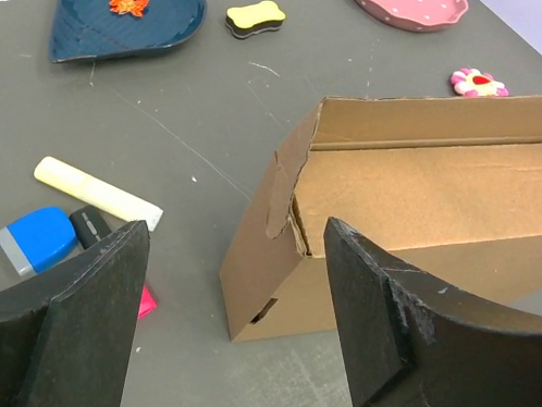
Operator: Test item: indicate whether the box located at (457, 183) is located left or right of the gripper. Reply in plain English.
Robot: To bring the tool in line with the box, nudge it right.
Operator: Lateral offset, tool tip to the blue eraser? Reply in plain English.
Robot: The sideways correction needed to align the end effector with the blue eraser is 15 cm left.
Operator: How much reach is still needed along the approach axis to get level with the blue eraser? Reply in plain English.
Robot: The approach depth from the fingertips to the blue eraser is about 9 cm.
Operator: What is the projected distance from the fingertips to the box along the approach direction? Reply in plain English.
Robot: Measured along the approach axis, the fingertips are short of the box by 7 cm.
